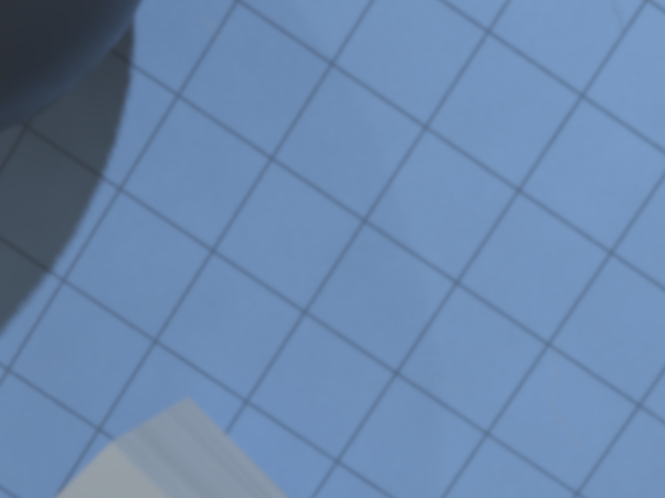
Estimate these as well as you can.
Distance of the spot at pixel [530, 52] from the lens in mm?
Answer: Roughly 143 mm
Give the depth of the spot at pixel [614, 145] relative to the camera. Give it in mm.
Answer: Roughly 141 mm
What's the as-the-crow-flies distance from the spot at pixel [530, 52] to the spot at pixel [592, 472] in mm?
Answer: Roughly 55 mm
is the spot at pixel [592, 472] closer than 110 mm to the camera
Answer: No
I want to know how far the spot at pixel [241, 281] is from the camera. Give it in mm.
Answer: Roughly 151 mm
How far does the spot at pixel [614, 145] sit from the spot at pixel [241, 281] in mm?
Answer: Roughly 51 mm
